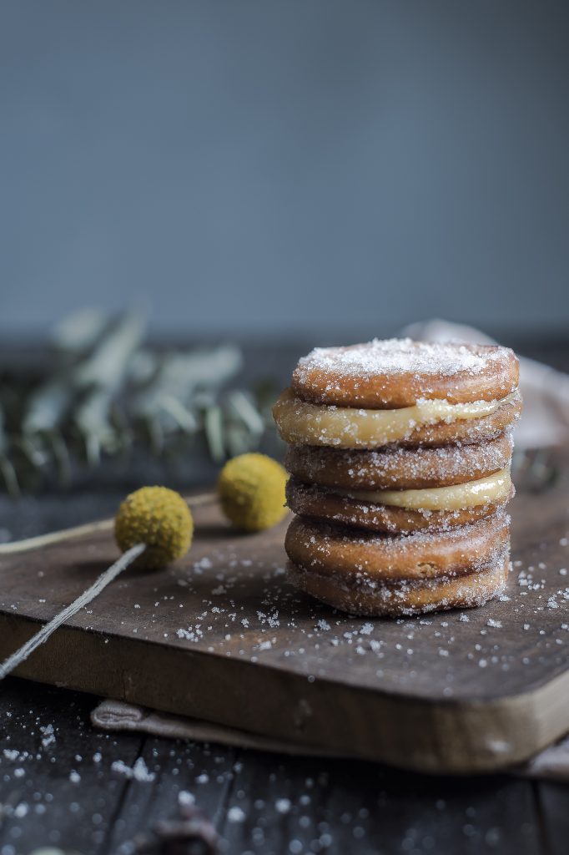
Query: How wide should I open the fingers to get around the stack of fried rings? Give it in mm. Answer in a sentence.
Result: The span of the stack of fried rings from edge to edge is 69 millimetres.
Query: Need depth of the stack of fried rings from the camera. Give it in mm. Answer in a sentence.
Result: The stack of fried rings sits 370 millimetres from the camera.
Query: What's the minimum gripper opening that fits around the yellow craspedia flower located at [154, 525]? Give it in mm. Answer in a sentence.
Result: The yellow craspedia flower located at [154, 525] is roughly 22 millimetres across.
Query: what is distance of the yellow craspedia flower located at [154, 525] to the camera
Give it in mm. Answer in a sentence.
Result: Looking through the camera, the yellow craspedia flower located at [154, 525] is about 416 millimetres away.
